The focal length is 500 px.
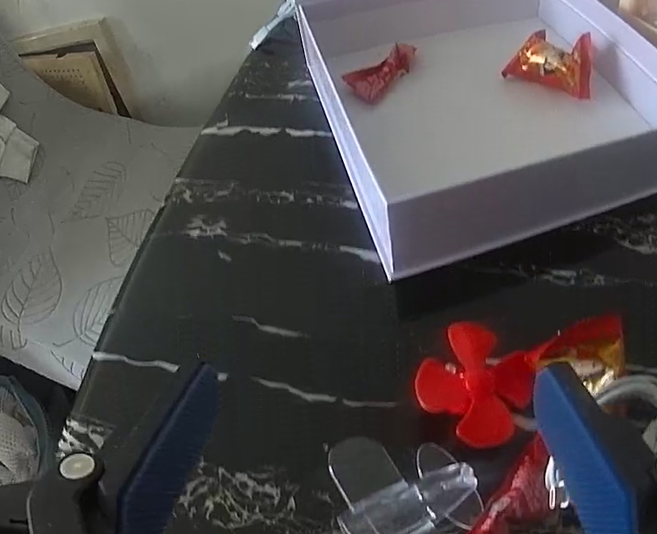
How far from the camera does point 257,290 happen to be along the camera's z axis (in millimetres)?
277

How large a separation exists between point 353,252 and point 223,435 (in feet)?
0.40

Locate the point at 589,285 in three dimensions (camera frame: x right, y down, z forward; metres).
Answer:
(0.139, 0.012, 0.243)

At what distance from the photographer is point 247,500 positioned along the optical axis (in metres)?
0.21

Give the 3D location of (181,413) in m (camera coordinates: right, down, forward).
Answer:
(-0.030, 0.030, 0.095)

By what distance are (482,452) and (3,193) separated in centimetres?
80.8

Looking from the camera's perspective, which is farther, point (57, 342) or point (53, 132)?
point (53, 132)

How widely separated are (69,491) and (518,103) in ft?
1.14

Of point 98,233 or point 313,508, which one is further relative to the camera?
point 98,233

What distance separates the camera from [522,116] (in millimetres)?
316

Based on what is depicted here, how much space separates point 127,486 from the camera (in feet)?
0.24

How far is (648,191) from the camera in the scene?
263 millimetres

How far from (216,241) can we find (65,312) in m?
0.47

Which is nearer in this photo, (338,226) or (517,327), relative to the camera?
(517,327)

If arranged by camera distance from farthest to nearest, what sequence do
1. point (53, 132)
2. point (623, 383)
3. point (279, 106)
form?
point (53, 132) → point (279, 106) → point (623, 383)

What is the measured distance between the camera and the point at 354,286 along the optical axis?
268mm

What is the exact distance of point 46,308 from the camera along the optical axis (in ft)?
2.11

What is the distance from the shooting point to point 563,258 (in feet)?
0.83

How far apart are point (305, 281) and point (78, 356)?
0.48m

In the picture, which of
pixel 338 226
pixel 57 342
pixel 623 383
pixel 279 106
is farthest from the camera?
pixel 57 342

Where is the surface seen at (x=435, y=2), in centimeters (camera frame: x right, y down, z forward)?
(8.5, -21.7, 36.2)

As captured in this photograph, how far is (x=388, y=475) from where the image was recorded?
20.1 cm

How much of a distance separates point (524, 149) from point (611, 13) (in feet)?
0.45
